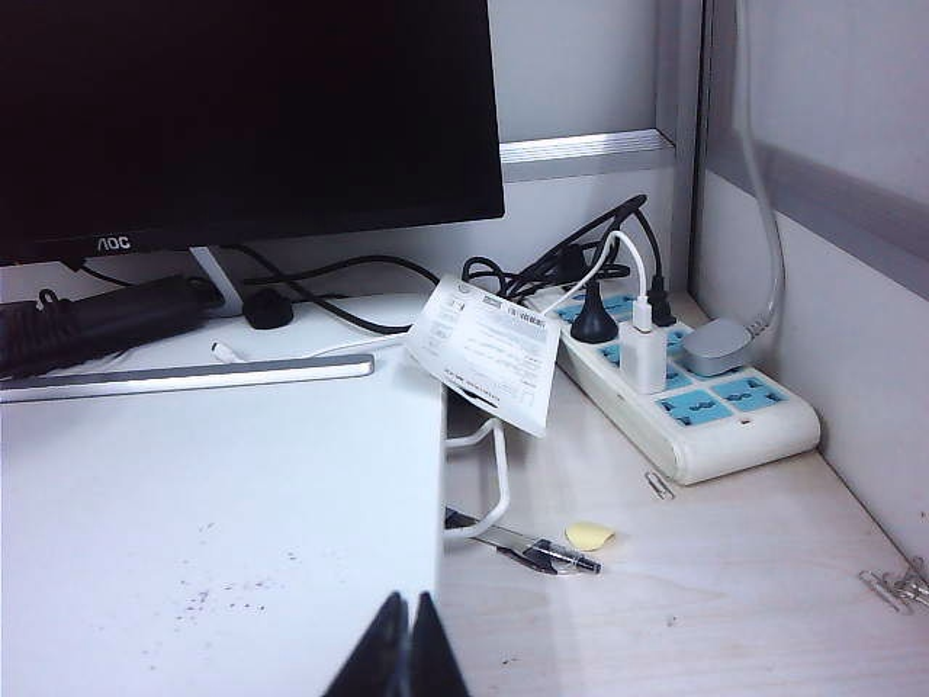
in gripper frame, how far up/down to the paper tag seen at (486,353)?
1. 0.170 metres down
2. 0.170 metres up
1. 0.170 metres down
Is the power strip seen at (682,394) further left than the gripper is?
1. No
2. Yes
1. No
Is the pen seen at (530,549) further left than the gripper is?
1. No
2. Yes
1. No
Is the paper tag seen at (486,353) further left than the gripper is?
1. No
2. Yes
1. No
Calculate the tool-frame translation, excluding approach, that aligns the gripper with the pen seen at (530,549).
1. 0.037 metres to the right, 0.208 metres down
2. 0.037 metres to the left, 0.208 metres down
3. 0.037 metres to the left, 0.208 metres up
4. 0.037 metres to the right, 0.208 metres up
1. 0.037 metres to the right, 0.208 metres down
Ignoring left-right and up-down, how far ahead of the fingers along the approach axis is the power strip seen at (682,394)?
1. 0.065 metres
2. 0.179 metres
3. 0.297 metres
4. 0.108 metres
3. 0.297 metres
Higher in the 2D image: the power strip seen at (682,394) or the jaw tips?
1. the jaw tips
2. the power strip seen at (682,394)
2. the power strip seen at (682,394)
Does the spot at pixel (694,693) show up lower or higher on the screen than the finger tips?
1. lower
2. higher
1. lower
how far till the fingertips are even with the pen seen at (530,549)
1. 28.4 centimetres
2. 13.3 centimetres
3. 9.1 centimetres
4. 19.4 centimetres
4. 19.4 centimetres
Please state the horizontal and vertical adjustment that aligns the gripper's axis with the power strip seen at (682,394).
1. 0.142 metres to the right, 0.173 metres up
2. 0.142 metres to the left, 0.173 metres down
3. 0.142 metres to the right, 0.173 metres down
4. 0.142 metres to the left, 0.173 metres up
3. 0.142 metres to the right, 0.173 metres down
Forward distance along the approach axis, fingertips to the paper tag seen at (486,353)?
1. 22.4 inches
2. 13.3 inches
2. 13.3 inches
